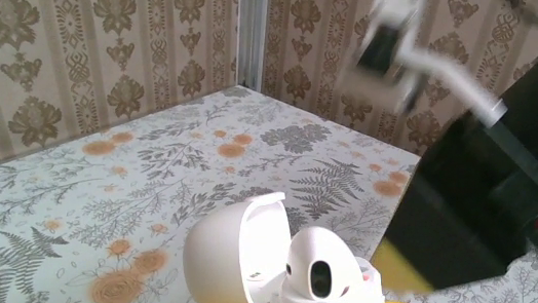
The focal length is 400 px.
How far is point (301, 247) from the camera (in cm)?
7.0
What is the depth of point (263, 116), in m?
0.72
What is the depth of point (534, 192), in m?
0.15
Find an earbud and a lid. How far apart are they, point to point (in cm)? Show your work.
Earbud: pixel (321, 266), depth: about 6.8 cm
Lid: pixel (237, 248), depth: about 6.6 cm
Gap across the image: about 1.4 cm
Depth gap = 6.8 - 6.6 = 0.2 cm
Straight-line distance = sqrt(gap across the image^2 + depth gap^2) = sqrt(1.4^2 + 0.2^2) = 1.4 cm
